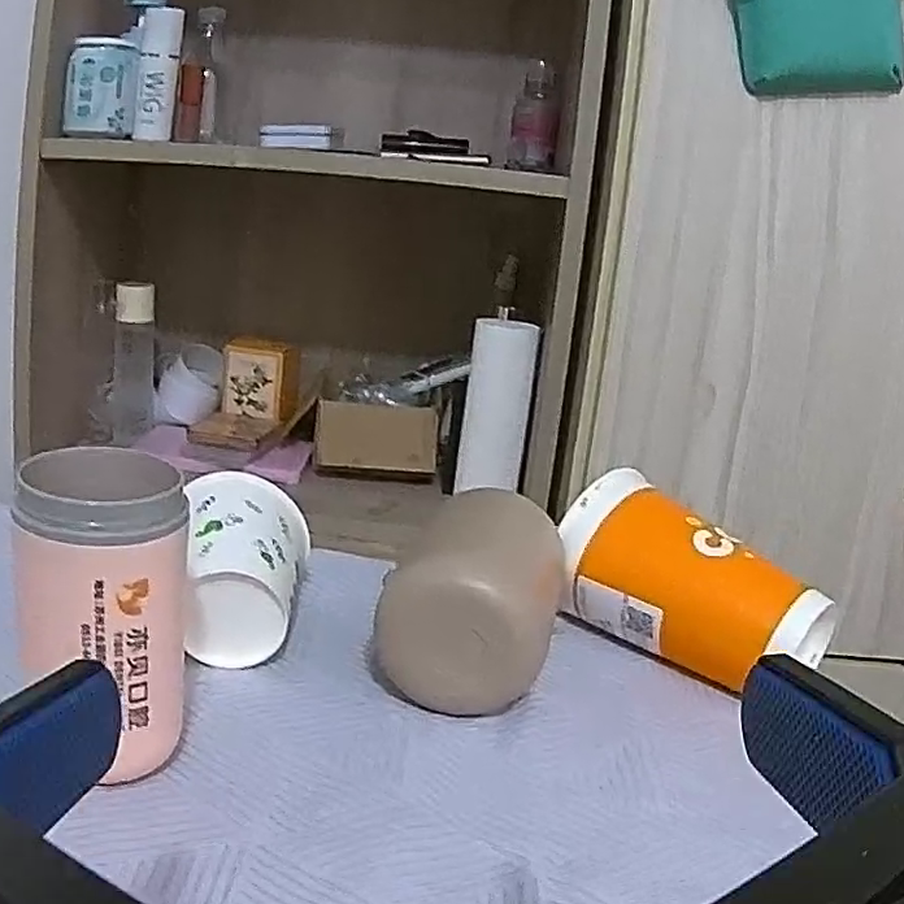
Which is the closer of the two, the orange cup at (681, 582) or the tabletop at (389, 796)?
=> The tabletop.
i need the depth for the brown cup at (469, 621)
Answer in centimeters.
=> 38.9 cm.
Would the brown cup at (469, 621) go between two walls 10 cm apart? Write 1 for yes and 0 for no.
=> 1
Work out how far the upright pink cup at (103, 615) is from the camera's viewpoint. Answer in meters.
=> 0.297 m.
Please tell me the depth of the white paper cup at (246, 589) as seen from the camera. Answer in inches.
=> 16.2 in.
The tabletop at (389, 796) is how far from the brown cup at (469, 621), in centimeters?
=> 8.0 cm.
